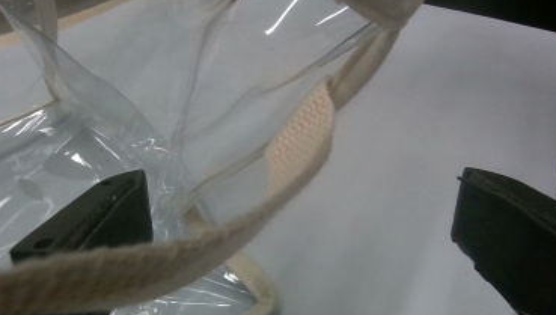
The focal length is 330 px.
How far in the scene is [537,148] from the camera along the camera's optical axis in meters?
0.270

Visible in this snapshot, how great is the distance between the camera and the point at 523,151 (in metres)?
0.266

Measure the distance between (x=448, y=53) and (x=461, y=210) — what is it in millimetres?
378

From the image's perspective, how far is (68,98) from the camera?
0.268 m

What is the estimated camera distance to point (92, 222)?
6.3 cm

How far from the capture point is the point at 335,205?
0.209 metres

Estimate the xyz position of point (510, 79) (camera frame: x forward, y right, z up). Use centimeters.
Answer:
(36.1, 25.2, 8.5)

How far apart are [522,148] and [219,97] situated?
0.841 ft

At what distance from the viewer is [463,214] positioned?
0.280 ft

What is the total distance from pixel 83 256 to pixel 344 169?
19.6 centimetres

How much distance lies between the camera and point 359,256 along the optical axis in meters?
0.183

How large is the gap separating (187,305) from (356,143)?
0.170 metres

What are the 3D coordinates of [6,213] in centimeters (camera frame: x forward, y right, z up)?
(18.6, -16.1, -3.3)

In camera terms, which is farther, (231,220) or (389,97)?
(389,97)

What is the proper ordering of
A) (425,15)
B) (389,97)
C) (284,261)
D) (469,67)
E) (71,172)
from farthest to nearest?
(425,15) > (469,67) > (389,97) > (71,172) > (284,261)

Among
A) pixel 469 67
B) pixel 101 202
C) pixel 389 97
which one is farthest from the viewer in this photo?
pixel 469 67

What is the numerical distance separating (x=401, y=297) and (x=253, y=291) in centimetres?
7.6

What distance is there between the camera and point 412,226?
0.660 feet

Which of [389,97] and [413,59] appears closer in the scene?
[389,97]

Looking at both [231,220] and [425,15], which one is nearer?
[231,220]

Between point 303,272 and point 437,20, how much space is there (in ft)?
1.525

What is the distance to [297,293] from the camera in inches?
6.46

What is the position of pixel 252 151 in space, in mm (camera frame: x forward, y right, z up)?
(244, -19, 4)
